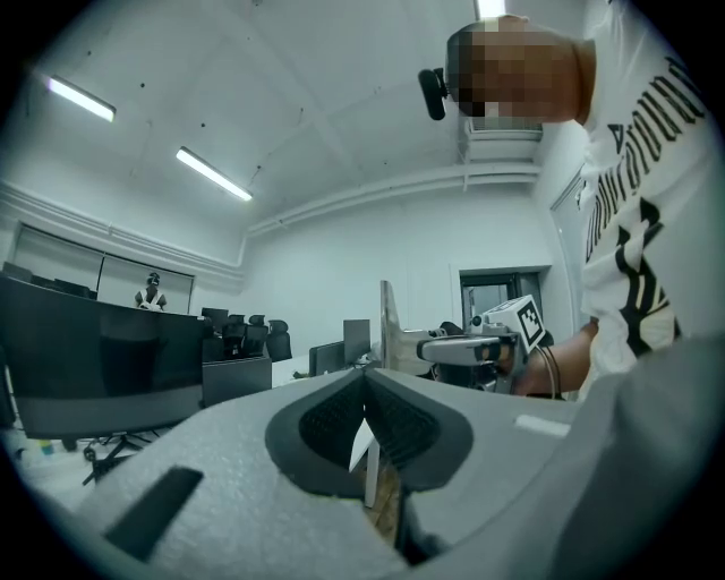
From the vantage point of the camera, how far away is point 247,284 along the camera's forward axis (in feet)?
11.305

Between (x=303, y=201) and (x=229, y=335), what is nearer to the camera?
(x=229, y=335)

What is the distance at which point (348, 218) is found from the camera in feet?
8.736

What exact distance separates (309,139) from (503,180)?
251.9 centimetres

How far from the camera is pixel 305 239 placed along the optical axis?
9.699 ft

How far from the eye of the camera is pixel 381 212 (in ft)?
8.016

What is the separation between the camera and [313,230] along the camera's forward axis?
2.924 metres

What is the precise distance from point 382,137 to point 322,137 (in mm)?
768

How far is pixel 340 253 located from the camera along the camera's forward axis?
8.530 feet

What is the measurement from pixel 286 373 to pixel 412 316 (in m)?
1.494

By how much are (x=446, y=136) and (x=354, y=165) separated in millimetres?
1351

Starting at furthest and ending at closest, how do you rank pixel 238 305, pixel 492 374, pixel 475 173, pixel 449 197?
pixel 238 305, pixel 449 197, pixel 475 173, pixel 492 374

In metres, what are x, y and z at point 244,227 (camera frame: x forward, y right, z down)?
(3.302, -2.653, -1.344)

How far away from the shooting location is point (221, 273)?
3.048 m

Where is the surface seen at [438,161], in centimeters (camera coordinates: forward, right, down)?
(207.2, 113.3, -185.2)

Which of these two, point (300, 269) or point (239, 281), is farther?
point (239, 281)

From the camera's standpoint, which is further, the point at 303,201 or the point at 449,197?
the point at 303,201

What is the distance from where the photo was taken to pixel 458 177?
5.674 ft

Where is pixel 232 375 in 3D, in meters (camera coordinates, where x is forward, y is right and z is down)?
(0.615, -0.584, 0.403)

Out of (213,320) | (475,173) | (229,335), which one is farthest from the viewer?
(213,320)

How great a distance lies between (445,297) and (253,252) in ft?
13.267

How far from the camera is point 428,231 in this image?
6.915ft

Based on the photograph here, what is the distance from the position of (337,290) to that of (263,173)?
2.298 m
